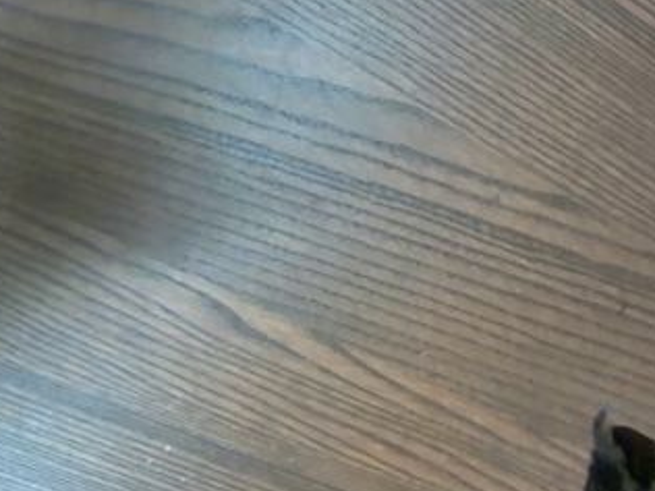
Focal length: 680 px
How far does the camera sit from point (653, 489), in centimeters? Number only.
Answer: 8.5
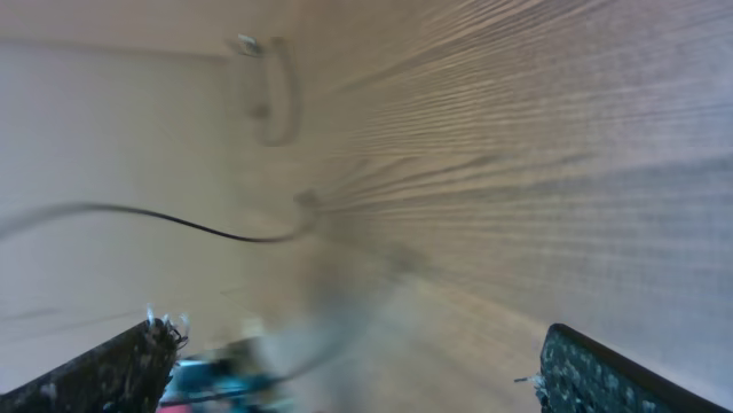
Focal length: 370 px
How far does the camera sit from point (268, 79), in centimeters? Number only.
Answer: 67.8
